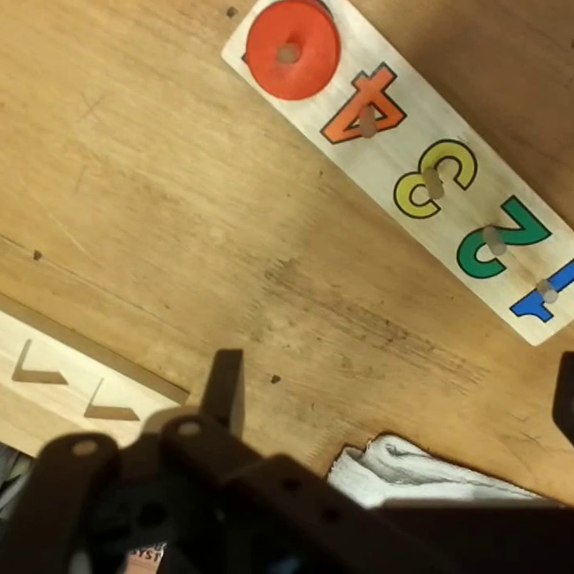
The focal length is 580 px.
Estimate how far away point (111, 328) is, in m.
0.344
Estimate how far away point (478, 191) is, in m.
0.279
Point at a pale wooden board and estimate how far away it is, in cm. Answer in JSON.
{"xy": [375, 160], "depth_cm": 27.9}
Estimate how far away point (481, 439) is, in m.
0.349
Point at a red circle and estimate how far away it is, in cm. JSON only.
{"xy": [294, 22], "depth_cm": 24.6}
